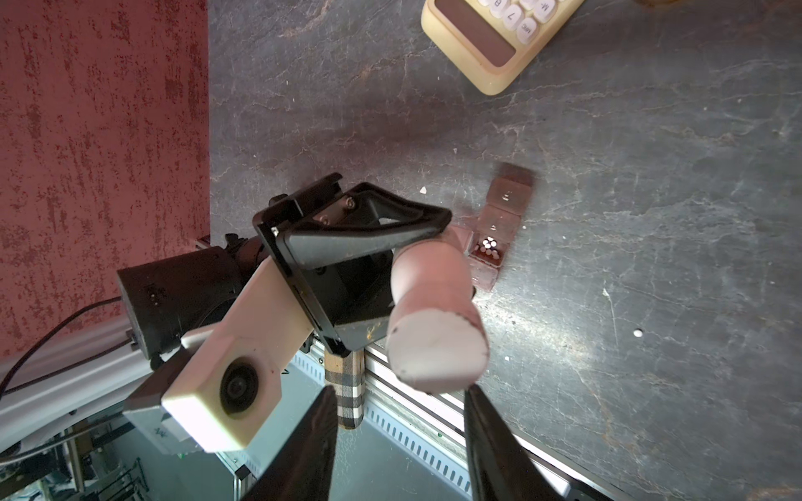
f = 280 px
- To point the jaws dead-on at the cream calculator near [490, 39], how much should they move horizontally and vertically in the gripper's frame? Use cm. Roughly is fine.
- To line the gripper up with the cream calculator near [490, 39] in its own frame, it should move 10 cm to the right and 13 cm up.
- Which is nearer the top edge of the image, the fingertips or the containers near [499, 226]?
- The containers near [499, 226] is nearer the top of the image than the fingertips.
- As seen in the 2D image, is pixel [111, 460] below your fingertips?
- Yes.
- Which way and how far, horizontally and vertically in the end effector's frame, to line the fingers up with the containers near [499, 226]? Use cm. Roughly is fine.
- The sideways and vertical offset from the gripper's axis to the containers near [499, 226] is 11 cm to the right and 3 cm down.
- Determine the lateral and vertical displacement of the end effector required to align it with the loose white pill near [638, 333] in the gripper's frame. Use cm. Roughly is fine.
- To center the loose white pill near [638, 333] on the tool axis, the gripper moves 23 cm to the right and 10 cm down.
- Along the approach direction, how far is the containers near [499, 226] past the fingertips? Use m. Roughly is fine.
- The fingertips would draw level with the containers near [499, 226] after a forward move of 0.21 m.
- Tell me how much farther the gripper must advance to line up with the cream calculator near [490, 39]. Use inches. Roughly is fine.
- Projected onto the approach axis, the distance from the fingertips to the cream calculator near [490, 39] comes to 11 in.
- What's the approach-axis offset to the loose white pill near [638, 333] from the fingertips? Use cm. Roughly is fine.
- Moving straight along its axis, the tool tip reaches the level of the loose white pill near [638, 333] after 14 cm.
